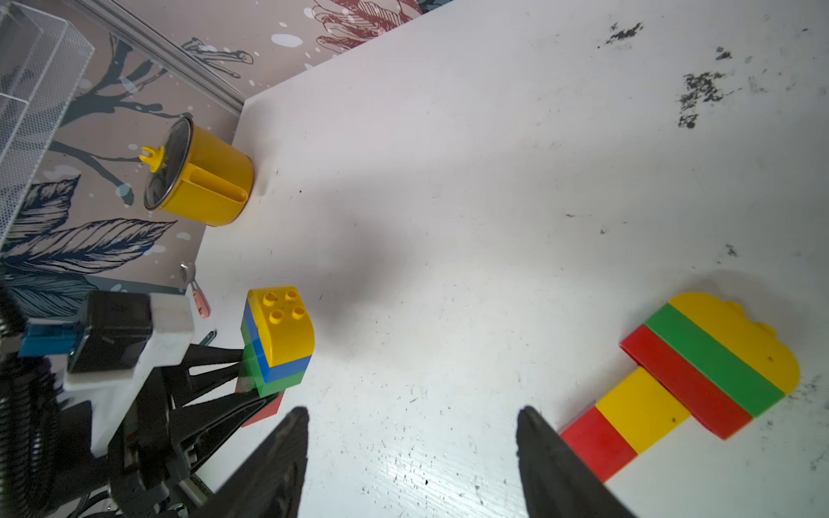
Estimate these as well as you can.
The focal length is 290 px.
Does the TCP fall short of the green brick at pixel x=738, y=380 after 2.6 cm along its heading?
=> Yes
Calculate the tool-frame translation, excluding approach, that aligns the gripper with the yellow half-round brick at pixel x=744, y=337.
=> Right 19.0 cm; down 2.6 cm
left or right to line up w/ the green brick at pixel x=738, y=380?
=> Right
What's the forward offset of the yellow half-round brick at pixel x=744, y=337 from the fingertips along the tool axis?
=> 6.9 cm
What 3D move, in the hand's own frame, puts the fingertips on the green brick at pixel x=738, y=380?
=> Right 18.3 cm; down 4.4 cm; forward 5.6 cm
